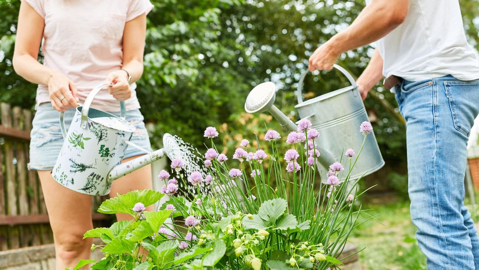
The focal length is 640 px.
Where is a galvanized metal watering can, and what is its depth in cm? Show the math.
Position in the image: (327, 122)
Endpoints: (258, 84), (383, 160)
Size in the image = √((383 − 258)² + (160 − 84)²) = 146 px
True size ≈ 46.5 cm
Distance = focal length × true size / size in the image = 640 × 46.5 / 146 = 203.8 cm
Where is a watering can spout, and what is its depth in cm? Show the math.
Position in the image: (146, 158)
Endpoints: (108, 178), (177, 143)
Size in the image = √((177 − 108)² + (178 − 143)²) = 77 px
True size ≈ 22.7 cm
Distance = focal length × true size / size in the image = 640 × 22.7 / 77 = 188.7 cm
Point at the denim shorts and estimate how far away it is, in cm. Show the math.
Position in the image: (54, 138)
Endpoints: (30, 139), (146, 131)
Size in the image = √((146 − 30)² + (139 − 131)²) = 116 px
True size ≈ 38.4 cm
Distance = focal length × true size / size in the image = 640 × 38.4 / 116 = 211.9 cm
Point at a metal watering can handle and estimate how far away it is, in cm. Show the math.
Position in the image: (87, 109)
Endpoints: (60, 124), (124, 101)
Size in the image = √((124 − 60)² + (124 − 101)²) = 68 px
True size ≈ 20.1 cm
Distance = focal length × true size / size in the image = 640 × 20.1 / 68 = 189.2 cm
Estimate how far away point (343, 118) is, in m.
2.030
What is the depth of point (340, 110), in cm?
203.9
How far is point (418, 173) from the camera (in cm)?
188.7
